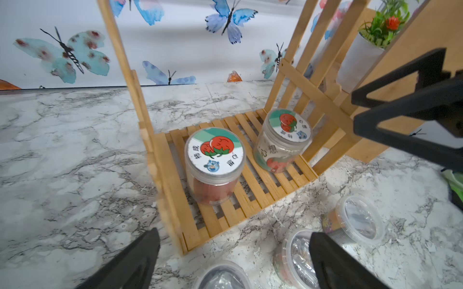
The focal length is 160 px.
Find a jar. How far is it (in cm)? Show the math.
Location: (214, 148)
Edges: (213, 127), (218, 204)
Apparent span = sqrt((218 - 213)^2 + (204 - 127)^2) = 77 px
Physical span ≈ 11.1 cm
Depth = focal length * physical span / apparent span = 160 * 11.1 / 77 = 23.1 cm
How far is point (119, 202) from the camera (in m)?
0.257
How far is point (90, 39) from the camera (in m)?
0.346
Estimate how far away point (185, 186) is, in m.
0.295
